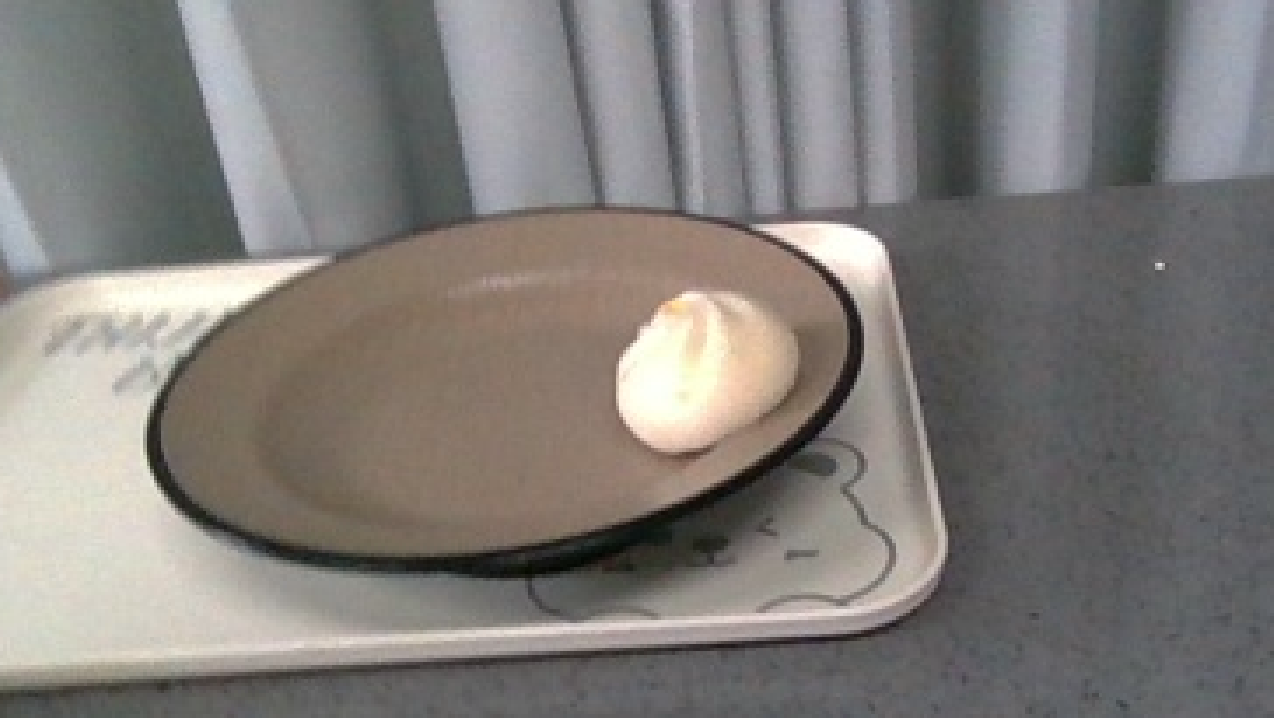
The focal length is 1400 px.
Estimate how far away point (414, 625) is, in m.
0.418
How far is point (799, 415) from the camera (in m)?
0.426
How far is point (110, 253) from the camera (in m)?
0.659
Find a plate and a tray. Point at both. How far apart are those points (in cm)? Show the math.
Plate: at (407, 408), depth ≈ 50.2 cm
Tray: at (1, 548), depth ≈ 47.9 cm
Offset in the image plane ≈ 14.4 cm
Depth offset = 50.2 − 47.9 = 2.3 cm
Distance = √(offset in the image plane² + depth offset²) = √(14.4² + 2.3²) = 14.6 cm
